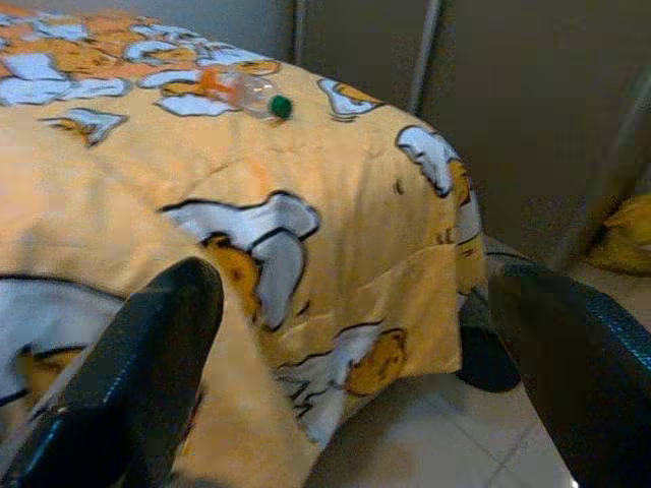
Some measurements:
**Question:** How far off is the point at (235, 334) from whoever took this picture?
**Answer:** Along the camera's viewing axis, the point at (235, 334) is 368 mm out.

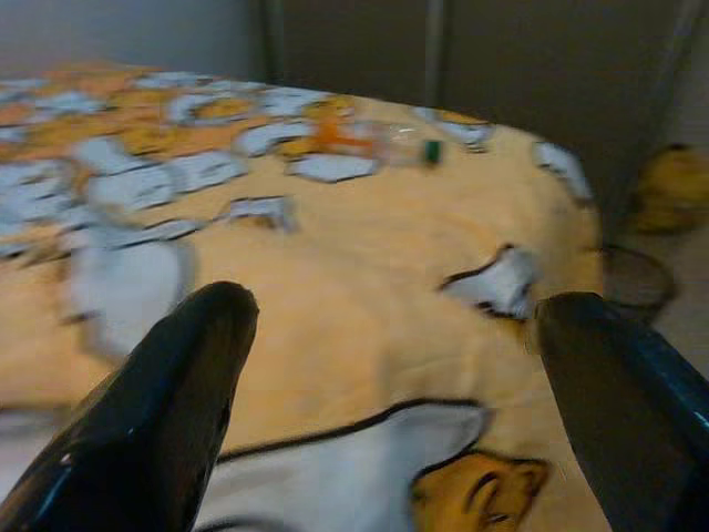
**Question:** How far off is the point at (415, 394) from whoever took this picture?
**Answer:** Along the camera's viewing axis, the point at (415, 394) is 316 mm out.

